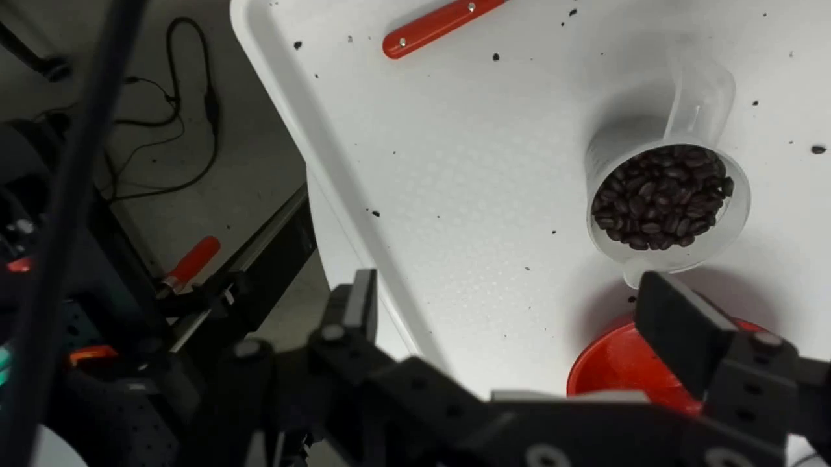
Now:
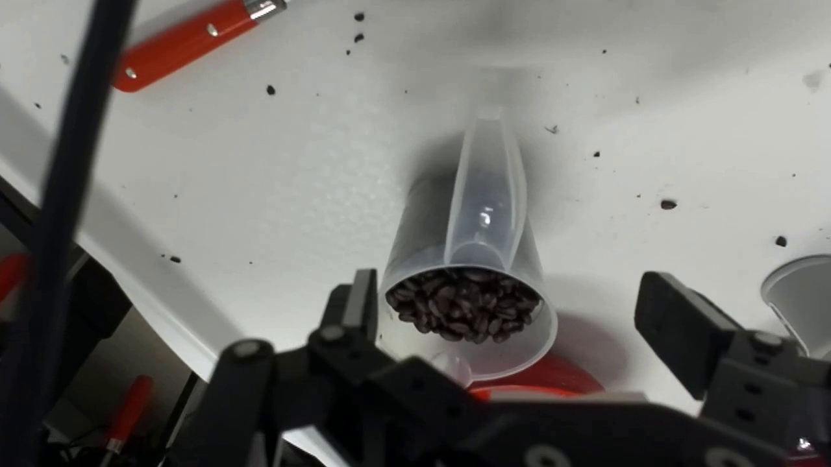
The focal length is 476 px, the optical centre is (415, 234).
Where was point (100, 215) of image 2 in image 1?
[335, 166]
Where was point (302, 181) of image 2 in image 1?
[503, 135]
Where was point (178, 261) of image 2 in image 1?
[378, 214]
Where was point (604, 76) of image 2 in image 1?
[765, 35]
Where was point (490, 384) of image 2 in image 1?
hidden
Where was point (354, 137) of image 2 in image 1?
[553, 94]
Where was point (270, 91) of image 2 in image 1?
[495, 57]
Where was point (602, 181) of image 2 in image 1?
[759, 128]
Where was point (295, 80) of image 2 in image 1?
[517, 48]
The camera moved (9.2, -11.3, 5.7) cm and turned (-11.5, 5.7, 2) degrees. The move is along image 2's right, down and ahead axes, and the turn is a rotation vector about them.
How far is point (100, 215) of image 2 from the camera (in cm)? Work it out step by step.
Match in image 1: (335, 166)
Lens distortion: small
Without the rotation = (335, 166) rotated by (11.5, -5.7, -2) degrees = (275, 65)
Shift in x = 275 − 100 = 175 px
Pixels from centre = 275 − 415 = -140 px
Depth = (focal length × move right − pixels from centre × move ahead) ÷ shift = (476 × 9.2 − (-140) × 5.7) ÷ 175 = (4379.2 − (-798)) ÷ 175 = 5177.2 ÷ 175 = 29.6 cm
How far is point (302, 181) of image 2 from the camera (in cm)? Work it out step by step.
Match in image 1: (503, 135)
Lens distortion: small
Without the rotation = (503, 135) rotated by (11.5, -5.7, -2) degrees = (453, 29)
Shift in y = 29 − 181 = -152 px
Pixels from centre = 29 − 234 = -205 px
Depth = (focal length × move down − pixels from centre × move ahead) ÷ shift = (476 × (-11.3) − (-205) × 5.7) ÷ (-152) = (-5378.8 − (-1168.5)) ÷ (-152) = -4210.3 ÷ (-152) = 27.7 cm
